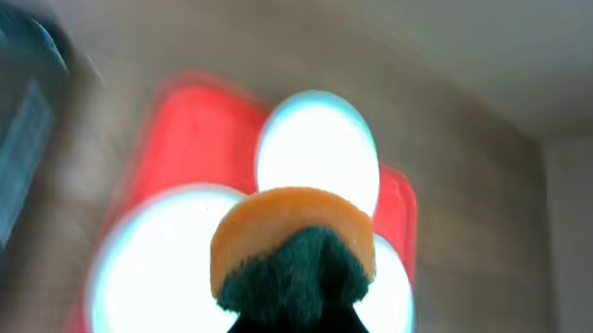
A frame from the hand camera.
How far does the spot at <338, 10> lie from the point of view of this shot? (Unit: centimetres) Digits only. 48.8
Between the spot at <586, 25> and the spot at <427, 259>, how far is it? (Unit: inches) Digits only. 17.7
